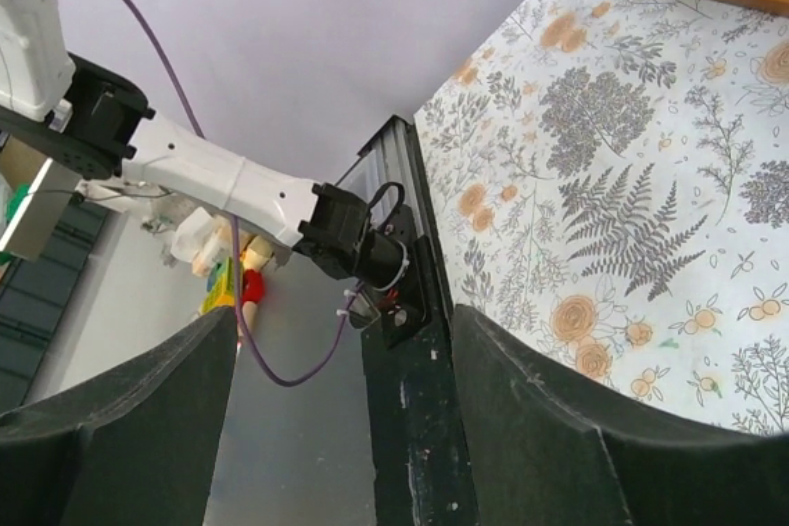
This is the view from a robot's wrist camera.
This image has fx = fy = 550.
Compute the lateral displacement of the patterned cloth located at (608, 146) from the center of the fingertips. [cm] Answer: Right by 23.2 centimetres
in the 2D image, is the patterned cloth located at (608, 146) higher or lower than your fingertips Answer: Higher
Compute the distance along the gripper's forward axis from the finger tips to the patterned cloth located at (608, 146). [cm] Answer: About 29.9 centimetres
